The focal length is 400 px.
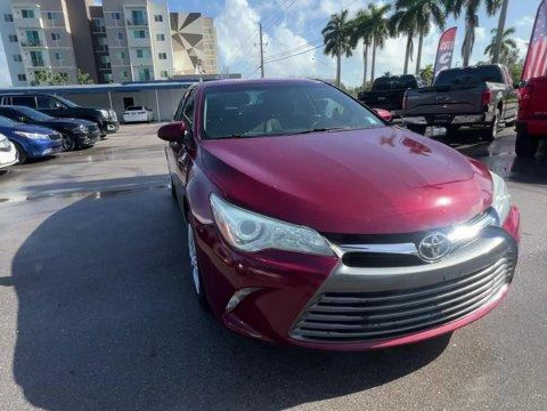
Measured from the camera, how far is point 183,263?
11.6 feet

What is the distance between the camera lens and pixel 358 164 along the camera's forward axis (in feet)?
7.41

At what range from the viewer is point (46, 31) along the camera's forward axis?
183 ft

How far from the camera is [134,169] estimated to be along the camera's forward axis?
8514mm

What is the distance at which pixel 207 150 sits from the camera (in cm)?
260

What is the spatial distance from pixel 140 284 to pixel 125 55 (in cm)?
6334

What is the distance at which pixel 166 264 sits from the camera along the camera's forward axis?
11.6 ft

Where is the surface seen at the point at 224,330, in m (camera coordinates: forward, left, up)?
(2.51, 0.32, -0.80)

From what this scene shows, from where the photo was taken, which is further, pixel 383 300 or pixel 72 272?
pixel 72 272

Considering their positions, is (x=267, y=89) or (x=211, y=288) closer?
(x=211, y=288)

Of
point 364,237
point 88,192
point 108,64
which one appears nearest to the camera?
point 364,237

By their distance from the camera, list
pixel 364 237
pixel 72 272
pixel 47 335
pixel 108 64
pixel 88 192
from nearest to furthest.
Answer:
pixel 364 237
pixel 47 335
pixel 72 272
pixel 88 192
pixel 108 64

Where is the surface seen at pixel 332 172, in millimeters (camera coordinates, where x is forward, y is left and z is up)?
(2151, -315, 177)

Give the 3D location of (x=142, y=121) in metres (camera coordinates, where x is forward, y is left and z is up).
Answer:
(32.74, 11.07, 7.02)

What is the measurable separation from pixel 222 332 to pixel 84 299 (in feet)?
3.98

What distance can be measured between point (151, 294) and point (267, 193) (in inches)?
63.0

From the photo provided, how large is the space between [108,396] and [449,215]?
6.31 ft

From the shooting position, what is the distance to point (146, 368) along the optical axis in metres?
2.20

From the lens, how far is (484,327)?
253 centimetres

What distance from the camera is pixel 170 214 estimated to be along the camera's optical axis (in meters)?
5.06

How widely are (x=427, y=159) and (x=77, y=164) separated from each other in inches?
368

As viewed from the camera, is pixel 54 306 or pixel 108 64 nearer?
pixel 54 306

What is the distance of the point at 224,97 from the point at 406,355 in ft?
8.01
